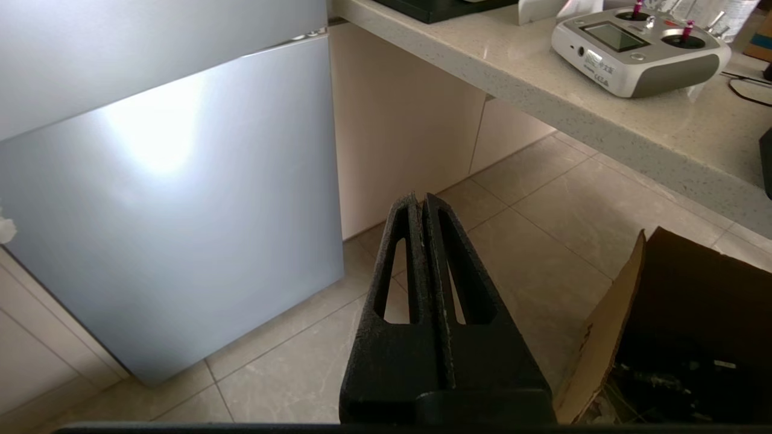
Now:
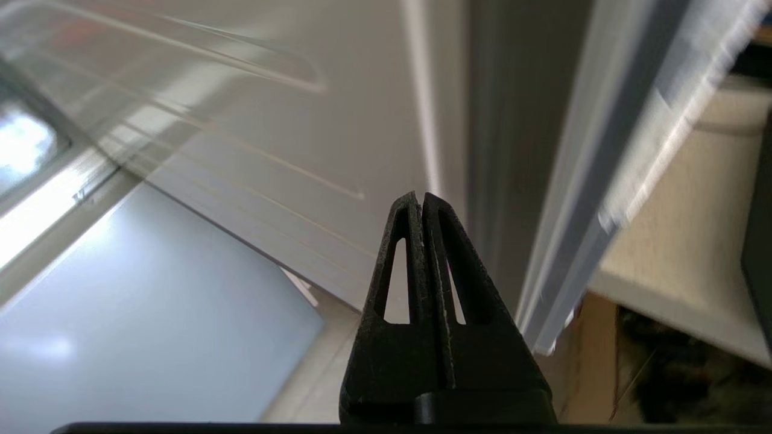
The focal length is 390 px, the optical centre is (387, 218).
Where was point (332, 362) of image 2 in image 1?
[345, 306]
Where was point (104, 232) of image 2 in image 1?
[263, 62]
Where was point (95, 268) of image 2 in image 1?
[244, 85]
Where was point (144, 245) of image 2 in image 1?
[279, 90]
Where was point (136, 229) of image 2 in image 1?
[281, 75]
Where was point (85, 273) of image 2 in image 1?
[236, 84]
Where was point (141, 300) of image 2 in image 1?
[254, 134]
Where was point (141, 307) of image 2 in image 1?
[251, 140]
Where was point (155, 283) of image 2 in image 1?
[269, 128]
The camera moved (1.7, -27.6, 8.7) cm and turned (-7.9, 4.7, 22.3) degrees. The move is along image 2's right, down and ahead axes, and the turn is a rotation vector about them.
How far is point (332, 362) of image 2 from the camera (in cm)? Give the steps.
In image 1: (345, 306)
Lens distortion: small
With the camera's turn undone = (345, 306) rotated by (7.9, -4.7, -22.3) degrees = (340, 268)
Disparity in y = 268 - 362 = -94 px
Pixels from centre = 268 - 218 = 50 px
Depth = (focal length · move down - pixels from centre · move ahead) / disparity = (390 · (-27.6) - 50 · 8.7) / (-94) = (-10764 - 435) / (-94) = -11199 / (-94) = 119.1 cm
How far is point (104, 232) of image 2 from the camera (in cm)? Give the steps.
In image 1: (263, 62)
Lens distortion: small
With the camera's turn undone = (263, 62) rotated by (7.9, -4.7, -22.3) degrees = (152, 63)
Disparity in y = 63 - 232 = -169 px
Pixels from centre = 63 - 218 = -155 px
Depth = (focal length · move down - pixels from centre · move ahead) / disparity = (390 · (-27.6) - (-155) · 8.7) / (-169) = (-10764 - (-1348.5)) / (-169) = -9415.5 / (-169) = 55.7 cm
